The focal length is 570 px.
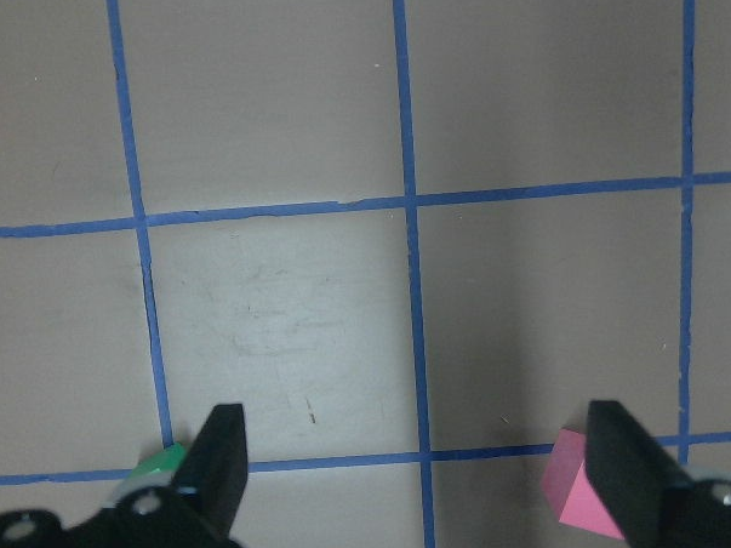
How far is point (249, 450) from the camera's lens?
532mm

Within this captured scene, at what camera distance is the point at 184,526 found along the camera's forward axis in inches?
3.64

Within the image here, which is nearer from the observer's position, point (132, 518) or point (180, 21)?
point (132, 518)

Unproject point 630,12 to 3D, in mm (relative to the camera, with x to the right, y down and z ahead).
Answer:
(219, -216, 465)

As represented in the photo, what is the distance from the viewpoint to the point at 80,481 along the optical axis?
541 millimetres

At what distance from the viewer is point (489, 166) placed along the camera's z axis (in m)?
0.487

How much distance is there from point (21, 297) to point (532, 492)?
1.651ft

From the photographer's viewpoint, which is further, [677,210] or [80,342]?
[80,342]

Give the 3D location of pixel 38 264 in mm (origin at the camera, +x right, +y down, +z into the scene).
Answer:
(-292, -8, 511)

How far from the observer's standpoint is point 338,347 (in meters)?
0.515

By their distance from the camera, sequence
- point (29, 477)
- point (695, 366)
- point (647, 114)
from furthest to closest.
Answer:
point (29, 477)
point (695, 366)
point (647, 114)

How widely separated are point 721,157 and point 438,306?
27.4 centimetres

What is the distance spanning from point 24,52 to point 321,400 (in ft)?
1.295

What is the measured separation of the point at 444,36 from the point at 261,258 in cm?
24.5

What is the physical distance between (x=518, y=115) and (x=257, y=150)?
22.5 cm

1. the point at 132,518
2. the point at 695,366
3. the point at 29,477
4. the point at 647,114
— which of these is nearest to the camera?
the point at 132,518

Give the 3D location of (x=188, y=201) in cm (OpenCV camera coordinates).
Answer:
(-15.5, -6.3, 49.9)

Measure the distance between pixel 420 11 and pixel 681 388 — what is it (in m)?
0.406

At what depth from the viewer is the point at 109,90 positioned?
48.7cm

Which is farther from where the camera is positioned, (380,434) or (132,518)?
(380,434)

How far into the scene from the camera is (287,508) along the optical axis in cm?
53.9

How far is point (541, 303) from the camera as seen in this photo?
504 millimetres

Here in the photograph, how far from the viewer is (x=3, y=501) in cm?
54.6
